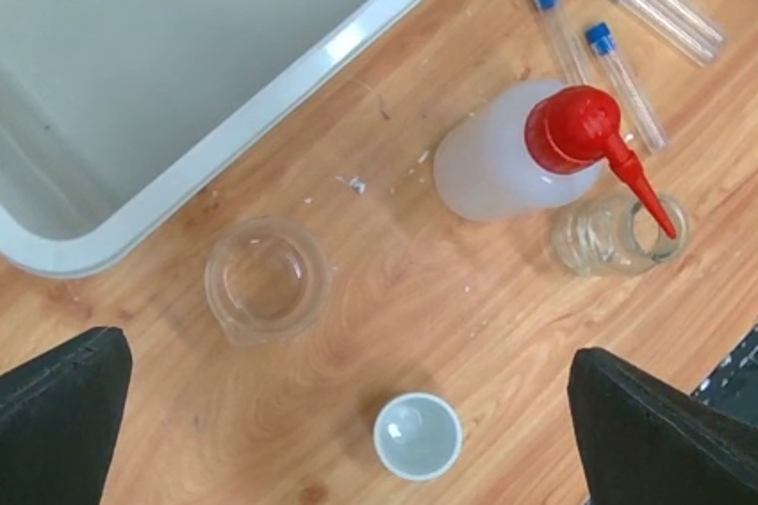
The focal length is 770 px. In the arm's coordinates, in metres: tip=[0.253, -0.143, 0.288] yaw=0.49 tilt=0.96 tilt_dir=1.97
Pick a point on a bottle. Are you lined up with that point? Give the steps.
Bottle: pixel (521, 159)
Spot straight below the gripper: (288, 327)
Gap right in the picture: about 0.094 m
Gap up in the picture: about 0.074 m
Picture right, in the arm's axes = (cos(yaw), sin(yaw)) = (cos(0.49), sin(0.49)) = (0.882, 0.471)
Picture up, in the arm's axes = (-sin(yaw), cos(yaw)) = (-0.471, 0.882)
Move = gap right * picture right + gap up * picture up = 0.094 * (0.882, 0.471) + 0.074 * (-0.471, 0.882) = (0.048, 0.110) m
New position = tip + move = (0.253, -0.143) + (0.048, 0.110) = (0.301, -0.033) m
Distance to move = sqrt(0.048^2 + 0.110^2) = 0.120 m
Lined up (within 0.02 m)? 0.120 >= 0.02, so no
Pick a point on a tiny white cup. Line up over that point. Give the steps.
Tiny white cup: pixel (416, 430)
Spot straight below the gripper: (288, 327)
Gap right in the picture: about 0.068 m
Gap up in the picture: about -0.053 m
Picture right, in the arm's axes = (cos(yaw), sin(yaw)) = (cos(0.49), sin(0.49)) = (0.882, 0.471)
Picture up, in the arm's axes = (-sin(yaw), cos(yaw)) = (-0.471, 0.882)
Move = gap right * picture right + gap up * picture up = 0.068 * (0.882, 0.471) + (-0.053) * (-0.471, 0.882) = (0.085, -0.015) m
New position = tip + move = (0.253, -0.143) + (0.085, -0.015) = (0.338, -0.158) m
Distance to move = sqrt(0.085^2 + (-0.015)^2) = 0.086 m
Lined up before the move (within 0.02 m)? 0.086 >= 0.02, so no
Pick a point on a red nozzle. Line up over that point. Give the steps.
Red nozzle: pixel (573, 140)
Spot straight below the gripper: (288, 327)
Gap right in the picture: about 0.103 m
Gap up in the picture: about 0.076 m
Picture right, in the arm's axes = (cos(yaw), sin(yaw)) = (cos(0.49), sin(0.49)) = (0.882, 0.471)
Picture up, in the arm's axes = (-sin(yaw), cos(yaw)) = (-0.471, 0.882)
Move = gap right * picture right + gap up * picture up = 0.103 * (0.882, 0.471) + 0.076 * (-0.471, 0.882) = (0.055, 0.116) m
New position = tip + move = (0.253, -0.143) + (0.055, 0.116) = (0.308, -0.027) m
Distance to move = sqrt(0.055^2 + 0.116^2) = 0.128 m
Lined up before the move (within 0.02 m)? 0.128 >= 0.02, so no
